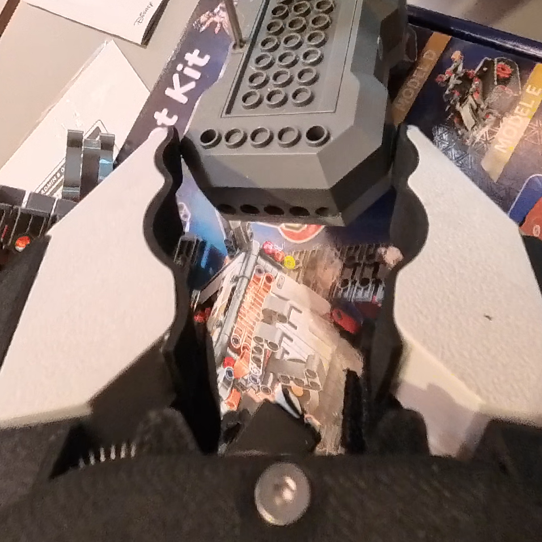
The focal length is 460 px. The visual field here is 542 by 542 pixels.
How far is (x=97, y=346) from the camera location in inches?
2.91

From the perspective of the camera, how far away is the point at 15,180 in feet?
1.25

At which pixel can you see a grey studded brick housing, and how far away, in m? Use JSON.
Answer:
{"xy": [296, 79], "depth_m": 0.126}

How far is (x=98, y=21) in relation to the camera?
13.54 inches

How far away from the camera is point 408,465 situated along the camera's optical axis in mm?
57

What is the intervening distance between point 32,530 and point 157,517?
0.01 m

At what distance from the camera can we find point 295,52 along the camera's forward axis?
0.13m

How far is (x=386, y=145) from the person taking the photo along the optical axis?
0.395 feet

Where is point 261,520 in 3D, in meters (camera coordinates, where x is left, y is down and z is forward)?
(0.001, 0.024, 0.054)

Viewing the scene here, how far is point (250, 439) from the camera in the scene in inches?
7.93

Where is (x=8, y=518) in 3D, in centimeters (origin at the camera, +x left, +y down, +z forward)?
(2.7, 2.4, 5.5)

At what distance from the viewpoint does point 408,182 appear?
102 millimetres
